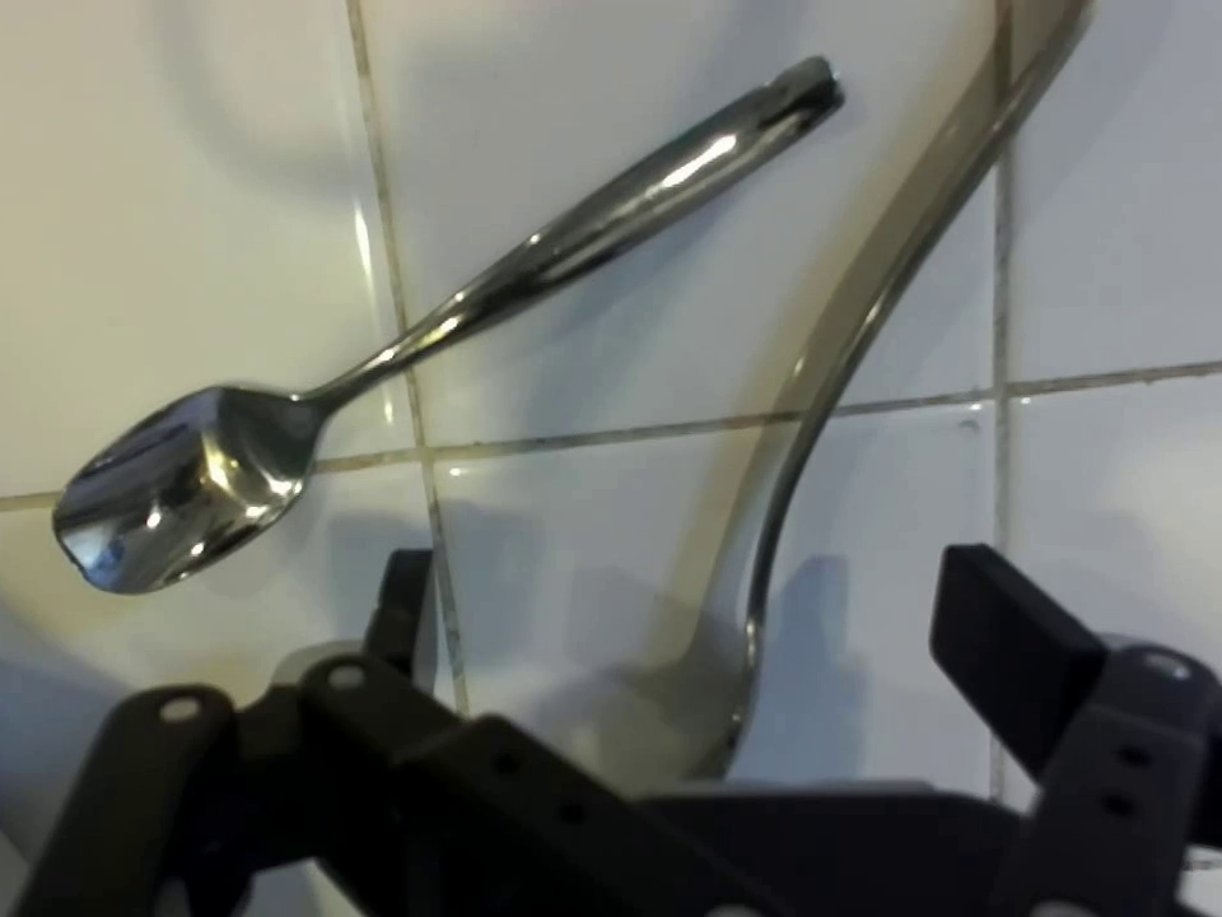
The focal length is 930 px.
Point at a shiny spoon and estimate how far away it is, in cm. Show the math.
Pixel: (187, 490)
Edge pixels: (68, 557), (841, 93)
Span in the image = sqrt((841 - 68)^2 + (557 - 93)^2) = 902 px
Real span ≈ 16.4 cm
Distance = focal length * real span / span in the image = 930 * 16.4 / 902 = 16.9 cm
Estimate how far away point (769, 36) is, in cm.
16.7
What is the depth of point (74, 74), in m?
0.17
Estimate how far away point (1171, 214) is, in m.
0.17
